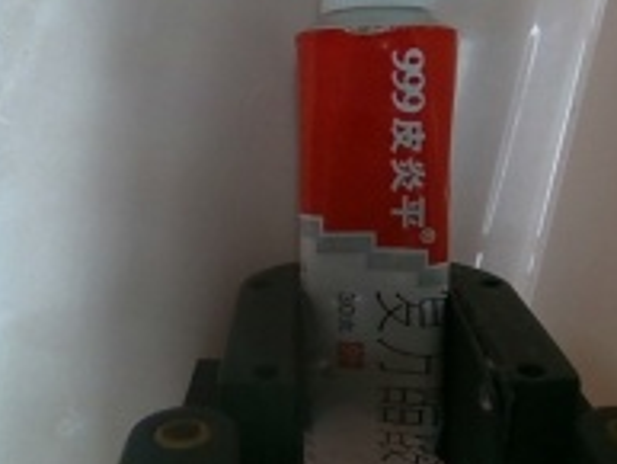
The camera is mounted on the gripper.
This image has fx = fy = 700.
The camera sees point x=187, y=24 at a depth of 10 cm.
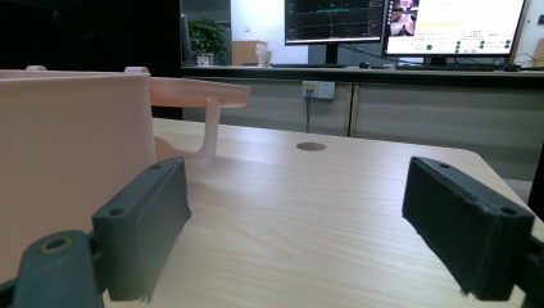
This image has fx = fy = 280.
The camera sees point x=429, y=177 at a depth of 9 cm.
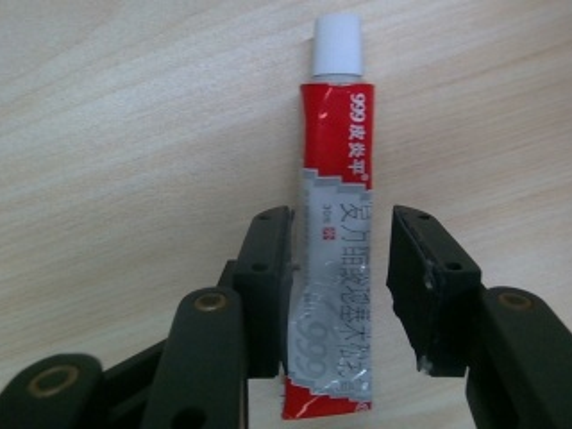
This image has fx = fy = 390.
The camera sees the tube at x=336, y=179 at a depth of 11 cm.
